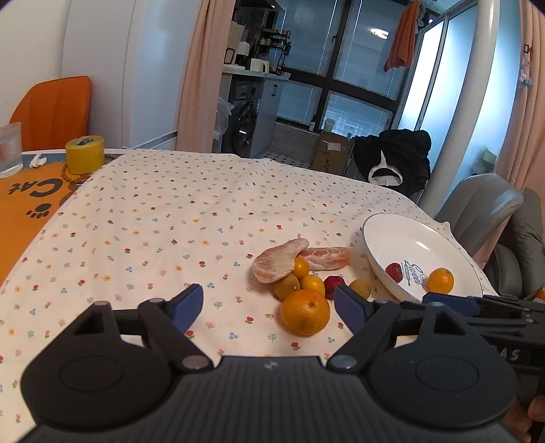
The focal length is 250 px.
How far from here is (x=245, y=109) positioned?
67.66 inches

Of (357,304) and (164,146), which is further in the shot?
(164,146)

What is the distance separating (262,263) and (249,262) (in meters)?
0.05

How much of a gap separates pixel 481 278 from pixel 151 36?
118.8 centimetres

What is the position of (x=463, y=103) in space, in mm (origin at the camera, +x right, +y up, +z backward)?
(999, 641, -896)

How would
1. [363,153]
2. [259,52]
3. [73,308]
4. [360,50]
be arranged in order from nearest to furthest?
[73,308] → [363,153] → [360,50] → [259,52]

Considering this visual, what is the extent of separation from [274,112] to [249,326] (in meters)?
2.62

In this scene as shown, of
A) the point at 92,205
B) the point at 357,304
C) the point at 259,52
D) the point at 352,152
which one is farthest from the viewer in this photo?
the point at 259,52

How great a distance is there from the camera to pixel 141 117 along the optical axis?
823 millimetres

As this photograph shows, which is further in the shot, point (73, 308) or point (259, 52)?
point (259, 52)

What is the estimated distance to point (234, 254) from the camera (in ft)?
0.92

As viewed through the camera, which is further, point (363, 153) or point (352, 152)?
point (352, 152)

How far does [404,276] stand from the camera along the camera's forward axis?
30.2cm

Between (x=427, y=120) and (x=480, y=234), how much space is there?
113.7 cm

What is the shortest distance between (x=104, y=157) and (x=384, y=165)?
1.17 meters

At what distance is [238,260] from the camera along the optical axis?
0.902 feet

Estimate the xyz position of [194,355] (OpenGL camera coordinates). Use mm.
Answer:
(-21, -36, -62)

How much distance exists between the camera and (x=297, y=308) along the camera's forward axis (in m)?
0.20

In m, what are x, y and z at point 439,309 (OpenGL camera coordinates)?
(0.066, -0.032, -0.079)

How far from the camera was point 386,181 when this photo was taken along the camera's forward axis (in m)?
1.16

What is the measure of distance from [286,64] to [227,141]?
1.54 m

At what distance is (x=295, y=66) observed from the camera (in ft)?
7.90

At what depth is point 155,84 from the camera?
2.663 feet
